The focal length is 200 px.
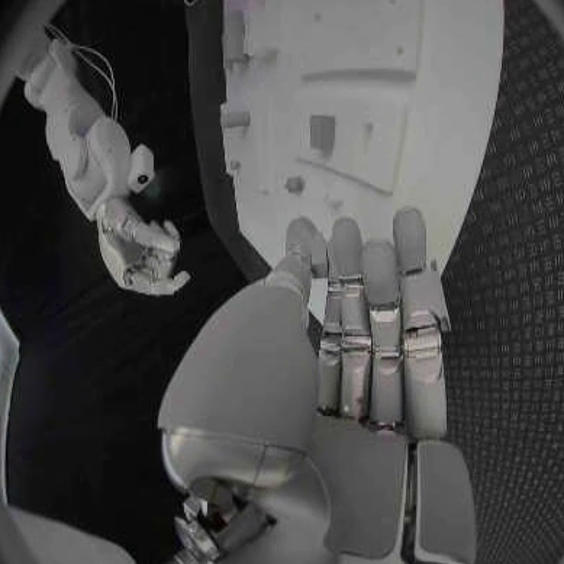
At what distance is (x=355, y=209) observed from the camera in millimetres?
159

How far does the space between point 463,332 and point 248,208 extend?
36.0cm

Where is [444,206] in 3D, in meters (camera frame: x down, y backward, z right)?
(-0.040, -0.096, 0.099)

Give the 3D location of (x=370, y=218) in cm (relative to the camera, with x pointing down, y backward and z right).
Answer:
(-4.2, -15.0, 7.1)

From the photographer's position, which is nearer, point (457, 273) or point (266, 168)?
point (457, 273)

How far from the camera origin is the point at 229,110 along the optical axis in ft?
0.97

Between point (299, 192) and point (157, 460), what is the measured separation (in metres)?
0.80

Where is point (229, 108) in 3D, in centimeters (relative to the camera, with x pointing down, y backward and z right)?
(-23.7, -29.2, -9.3)

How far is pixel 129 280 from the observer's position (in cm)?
26.2

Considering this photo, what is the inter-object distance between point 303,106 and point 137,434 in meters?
0.93

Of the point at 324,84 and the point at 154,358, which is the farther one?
the point at 154,358

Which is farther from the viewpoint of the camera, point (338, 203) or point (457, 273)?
point (338, 203)

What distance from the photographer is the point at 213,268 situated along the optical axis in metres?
1.20

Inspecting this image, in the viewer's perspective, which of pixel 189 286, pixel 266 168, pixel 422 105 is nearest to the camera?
pixel 422 105

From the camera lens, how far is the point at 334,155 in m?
0.15

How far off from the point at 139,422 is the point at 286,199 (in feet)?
2.81

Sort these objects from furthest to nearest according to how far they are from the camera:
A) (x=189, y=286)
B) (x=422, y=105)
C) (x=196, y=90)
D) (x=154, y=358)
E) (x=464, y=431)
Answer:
(x=189, y=286), (x=154, y=358), (x=196, y=90), (x=464, y=431), (x=422, y=105)

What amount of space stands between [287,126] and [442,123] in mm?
155

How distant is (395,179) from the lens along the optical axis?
0.12 meters

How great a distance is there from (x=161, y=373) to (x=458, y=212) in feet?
3.27

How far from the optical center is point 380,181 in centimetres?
12.3

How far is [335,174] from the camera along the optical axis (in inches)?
6.49

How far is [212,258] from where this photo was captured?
1.25 metres
